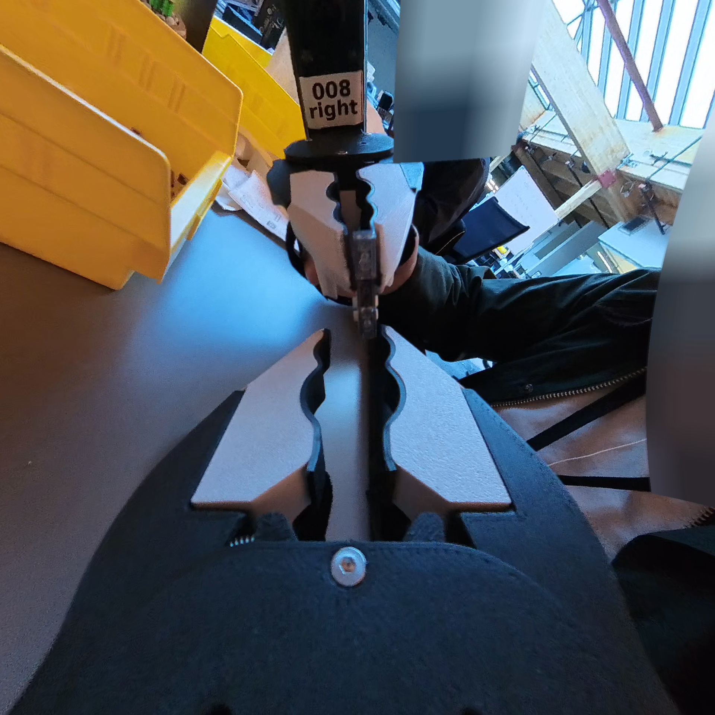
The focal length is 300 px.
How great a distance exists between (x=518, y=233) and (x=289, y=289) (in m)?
1.164

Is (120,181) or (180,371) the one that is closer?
(120,181)

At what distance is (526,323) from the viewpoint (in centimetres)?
39.4

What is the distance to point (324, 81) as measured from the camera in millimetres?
186

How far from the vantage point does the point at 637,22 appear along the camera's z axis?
14.367ft

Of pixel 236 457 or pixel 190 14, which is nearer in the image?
pixel 236 457

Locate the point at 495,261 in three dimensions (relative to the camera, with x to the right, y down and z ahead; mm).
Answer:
(1985, -1385, 4315)

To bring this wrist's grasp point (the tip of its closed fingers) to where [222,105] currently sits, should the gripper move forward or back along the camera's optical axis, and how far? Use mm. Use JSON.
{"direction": "forward", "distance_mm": 121}

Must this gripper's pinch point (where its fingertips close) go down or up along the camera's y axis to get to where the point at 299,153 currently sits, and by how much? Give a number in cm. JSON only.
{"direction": "up", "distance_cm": 11.2}

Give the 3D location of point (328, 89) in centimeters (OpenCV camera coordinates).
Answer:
(-1.8, -16.9, 18.9)

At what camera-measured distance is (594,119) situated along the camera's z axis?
479.2 cm

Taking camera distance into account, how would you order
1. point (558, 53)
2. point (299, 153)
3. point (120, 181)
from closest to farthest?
point (120, 181) < point (299, 153) < point (558, 53)

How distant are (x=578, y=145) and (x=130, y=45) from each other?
22.441ft

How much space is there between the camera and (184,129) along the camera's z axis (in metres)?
0.280

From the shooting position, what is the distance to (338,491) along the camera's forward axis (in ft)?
0.703

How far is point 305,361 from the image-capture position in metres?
0.108

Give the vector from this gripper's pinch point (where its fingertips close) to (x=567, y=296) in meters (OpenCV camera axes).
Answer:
(0.263, -0.062, 0.222)

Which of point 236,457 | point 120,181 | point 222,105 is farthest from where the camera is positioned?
point 222,105

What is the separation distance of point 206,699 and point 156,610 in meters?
0.014

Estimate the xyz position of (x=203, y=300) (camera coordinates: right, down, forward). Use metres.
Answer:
(-0.121, -0.045, 0.235)

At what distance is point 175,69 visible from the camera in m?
0.254

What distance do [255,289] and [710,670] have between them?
0.406m

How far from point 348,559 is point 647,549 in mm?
292

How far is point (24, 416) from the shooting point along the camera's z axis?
5.11 inches

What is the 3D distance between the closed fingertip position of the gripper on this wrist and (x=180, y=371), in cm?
11.9

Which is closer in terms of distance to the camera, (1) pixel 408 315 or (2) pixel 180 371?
(2) pixel 180 371

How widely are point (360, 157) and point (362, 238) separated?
11.0 cm
